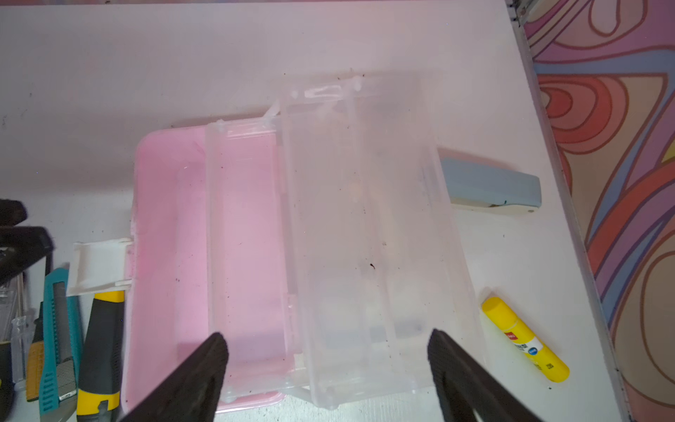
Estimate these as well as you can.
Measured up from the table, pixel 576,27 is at 2.8 cm.
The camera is 31.4 cm above the table.
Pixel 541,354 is 2.3 cm above the table.
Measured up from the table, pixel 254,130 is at 8.4 cm.
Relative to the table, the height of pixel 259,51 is 0.0 cm.
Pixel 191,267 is 0.0 cm above the table.
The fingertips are 21.1 cm off the table.
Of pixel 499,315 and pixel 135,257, pixel 499,315 is lower.
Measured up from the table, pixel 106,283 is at 6.3 cm.
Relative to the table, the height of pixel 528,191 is 4.7 cm.
